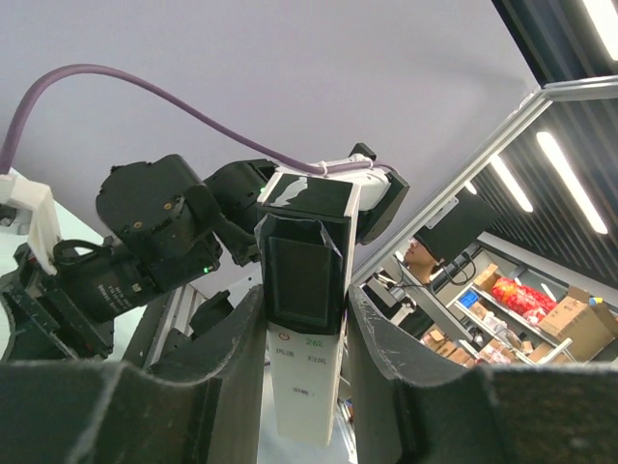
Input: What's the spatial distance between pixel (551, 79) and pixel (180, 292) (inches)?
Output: 109.2in
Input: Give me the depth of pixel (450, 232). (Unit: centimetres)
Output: 104.7cm
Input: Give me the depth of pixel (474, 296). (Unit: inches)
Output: 175.3in
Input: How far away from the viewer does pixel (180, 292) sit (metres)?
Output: 0.799m
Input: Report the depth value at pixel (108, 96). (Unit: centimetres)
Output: 70.7cm
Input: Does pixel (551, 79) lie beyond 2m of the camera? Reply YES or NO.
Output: YES
